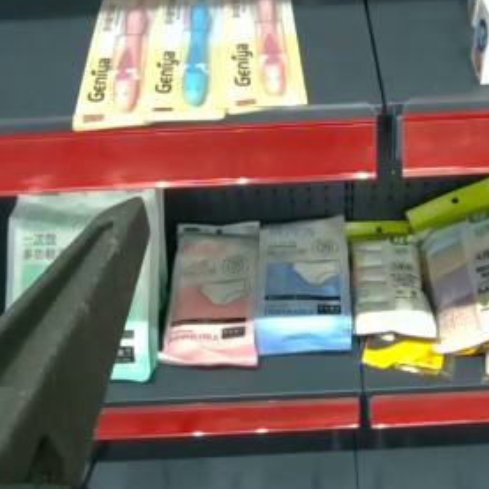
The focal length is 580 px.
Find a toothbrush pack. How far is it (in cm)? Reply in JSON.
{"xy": [263, 80], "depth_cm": 38.0}
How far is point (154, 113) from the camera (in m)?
0.360
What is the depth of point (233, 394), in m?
0.681
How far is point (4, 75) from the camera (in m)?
0.403
